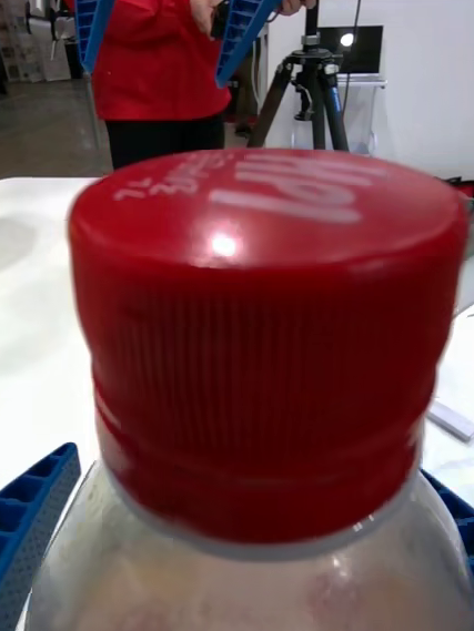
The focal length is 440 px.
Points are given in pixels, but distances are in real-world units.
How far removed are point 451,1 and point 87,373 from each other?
2.46 metres

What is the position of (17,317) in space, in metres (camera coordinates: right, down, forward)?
(-0.206, 0.002, 0.403)

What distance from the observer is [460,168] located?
234.6 centimetres

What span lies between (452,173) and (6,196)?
2.32m

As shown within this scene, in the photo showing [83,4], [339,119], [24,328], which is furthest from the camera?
[339,119]

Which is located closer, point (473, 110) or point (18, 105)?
point (473, 110)

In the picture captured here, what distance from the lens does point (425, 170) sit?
92.55 inches

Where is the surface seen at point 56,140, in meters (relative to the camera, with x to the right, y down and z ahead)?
(-1.651, -1.599, 3.967)

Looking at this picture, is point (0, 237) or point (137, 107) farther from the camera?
point (137, 107)

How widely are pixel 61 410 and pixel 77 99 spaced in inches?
240.04

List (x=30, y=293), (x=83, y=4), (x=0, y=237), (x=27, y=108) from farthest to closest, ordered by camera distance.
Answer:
(x=27, y=108), (x=0, y=237), (x=30, y=293), (x=83, y=4)

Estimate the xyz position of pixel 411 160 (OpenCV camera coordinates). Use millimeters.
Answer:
(915, -815, 2329)

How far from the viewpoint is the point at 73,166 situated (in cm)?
325.9

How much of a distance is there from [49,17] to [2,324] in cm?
191.3

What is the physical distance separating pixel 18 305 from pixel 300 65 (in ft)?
3.32

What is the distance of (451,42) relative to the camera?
2076mm

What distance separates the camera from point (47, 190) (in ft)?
2.35

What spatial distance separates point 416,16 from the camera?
2032 millimetres

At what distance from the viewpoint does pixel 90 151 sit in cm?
361.8

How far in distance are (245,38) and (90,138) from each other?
410.7 centimetres

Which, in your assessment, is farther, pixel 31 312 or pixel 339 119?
pixel 339 119

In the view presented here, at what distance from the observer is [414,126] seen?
225.2 cm

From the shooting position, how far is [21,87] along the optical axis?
619.0 cm
